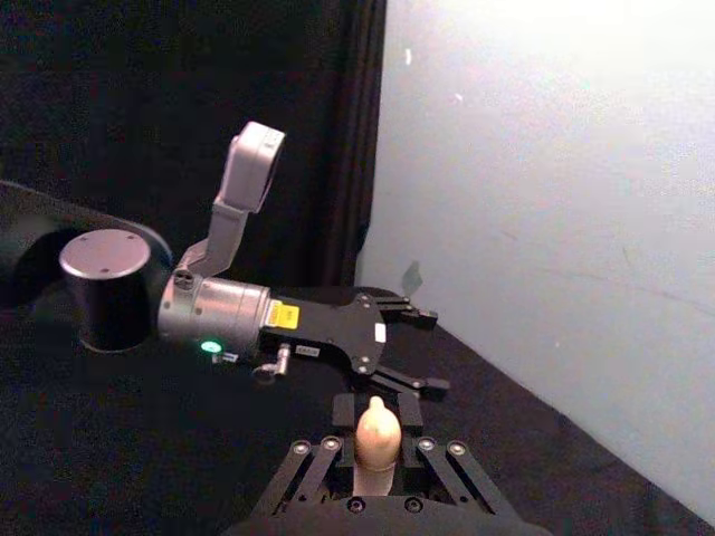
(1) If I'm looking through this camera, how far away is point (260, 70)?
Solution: 85.5 centimeters.
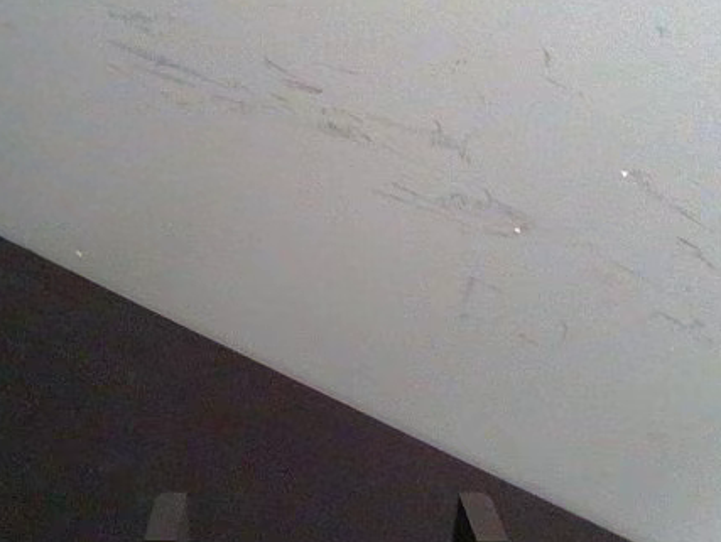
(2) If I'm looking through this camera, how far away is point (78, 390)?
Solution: 34.7 centimeters.
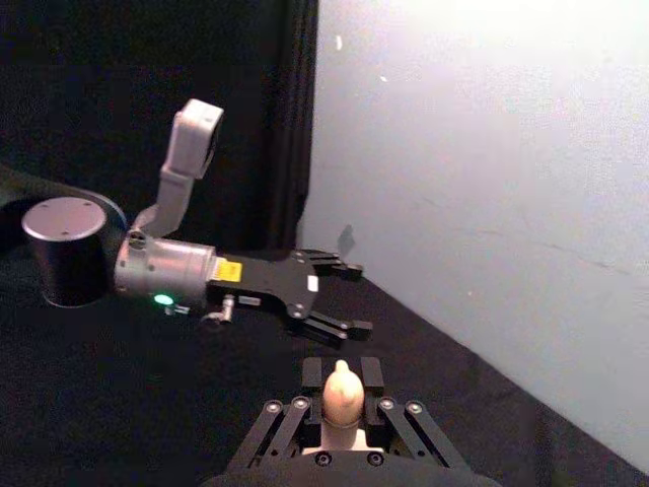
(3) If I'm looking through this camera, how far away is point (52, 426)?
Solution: 33.6 centimeters.
